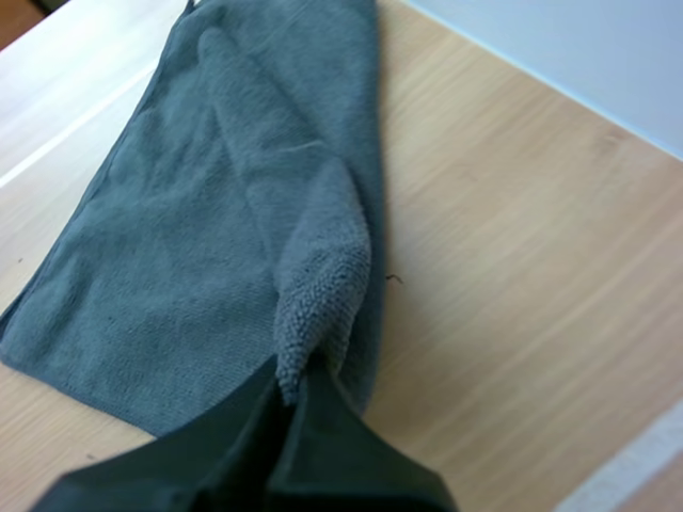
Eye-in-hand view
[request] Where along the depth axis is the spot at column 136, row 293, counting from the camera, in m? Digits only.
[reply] 0.262
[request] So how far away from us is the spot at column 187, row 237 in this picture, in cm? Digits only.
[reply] 26.6
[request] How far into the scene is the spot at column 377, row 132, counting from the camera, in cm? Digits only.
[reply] 26.6
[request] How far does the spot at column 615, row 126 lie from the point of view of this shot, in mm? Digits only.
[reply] 224
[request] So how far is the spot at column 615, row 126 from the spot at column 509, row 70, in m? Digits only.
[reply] 0.074
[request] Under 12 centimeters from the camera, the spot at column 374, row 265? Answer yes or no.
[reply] no
